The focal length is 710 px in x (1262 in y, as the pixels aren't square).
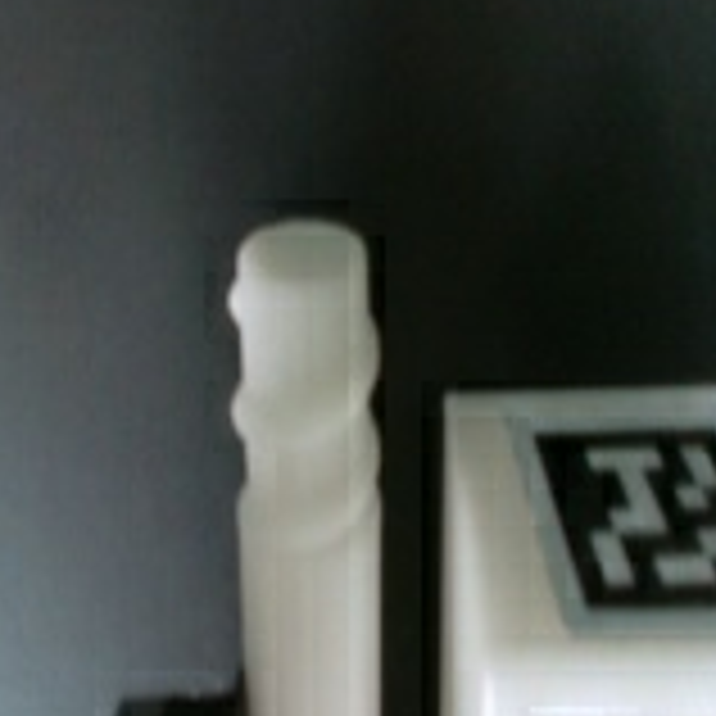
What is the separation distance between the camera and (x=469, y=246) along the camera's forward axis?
8.5 centimetres

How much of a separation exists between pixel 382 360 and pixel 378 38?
22mm

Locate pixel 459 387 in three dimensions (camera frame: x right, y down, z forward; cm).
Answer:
(1.3, 0.2, 8.9)

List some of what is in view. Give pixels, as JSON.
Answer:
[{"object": "white rounded plastic leg", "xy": [305, 509]}]

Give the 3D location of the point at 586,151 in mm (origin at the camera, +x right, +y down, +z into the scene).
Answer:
(26, -13, 82)

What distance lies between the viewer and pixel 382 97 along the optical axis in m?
0.081

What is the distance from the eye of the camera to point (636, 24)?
79 mm

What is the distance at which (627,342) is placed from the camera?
0.088 m

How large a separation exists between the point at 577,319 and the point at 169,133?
0.163ft

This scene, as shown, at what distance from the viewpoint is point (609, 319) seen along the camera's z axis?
87mm

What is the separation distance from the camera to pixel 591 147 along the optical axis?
0.270 feet

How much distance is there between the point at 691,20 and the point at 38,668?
0.092 m

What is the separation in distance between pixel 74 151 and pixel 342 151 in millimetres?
31

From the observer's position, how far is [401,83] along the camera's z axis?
80 millimetres

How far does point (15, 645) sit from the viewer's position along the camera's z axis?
0.312ft
